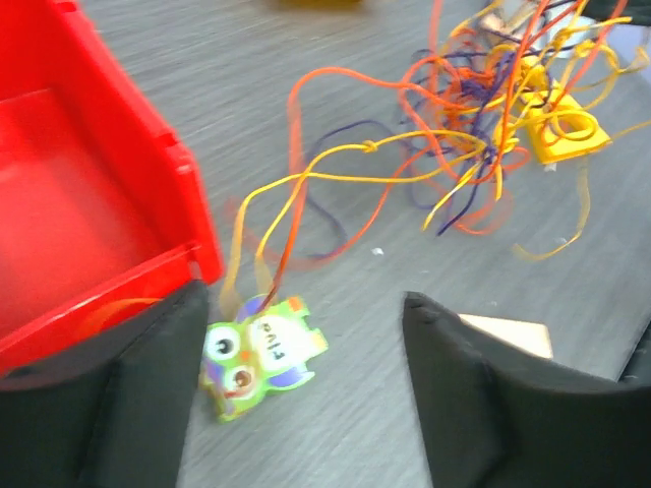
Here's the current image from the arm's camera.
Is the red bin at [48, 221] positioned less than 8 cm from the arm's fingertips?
No.
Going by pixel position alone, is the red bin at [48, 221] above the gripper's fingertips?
Yes.
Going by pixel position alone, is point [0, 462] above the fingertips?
No.
